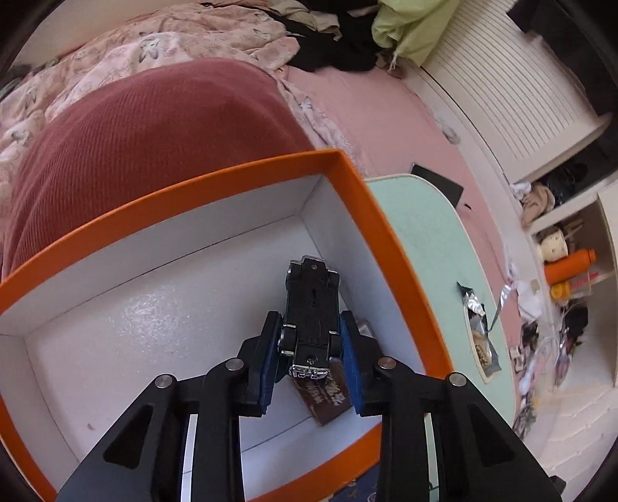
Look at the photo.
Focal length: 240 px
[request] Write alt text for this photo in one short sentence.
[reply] A black gripper holds a small dark toy vehicle over a white box with an orange rim.
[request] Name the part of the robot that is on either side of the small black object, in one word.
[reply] Gripper
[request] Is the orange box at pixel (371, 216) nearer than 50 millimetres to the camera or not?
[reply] no
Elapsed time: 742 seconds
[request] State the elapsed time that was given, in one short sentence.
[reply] The elapsed time is 742 seconds.
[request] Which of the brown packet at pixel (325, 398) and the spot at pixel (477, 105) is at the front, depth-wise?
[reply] the brown packet at pixel (325, 398)
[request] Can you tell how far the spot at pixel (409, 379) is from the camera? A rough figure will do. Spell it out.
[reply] seventy millimetres
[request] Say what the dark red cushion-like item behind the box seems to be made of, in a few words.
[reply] Ribbed, soft fabric
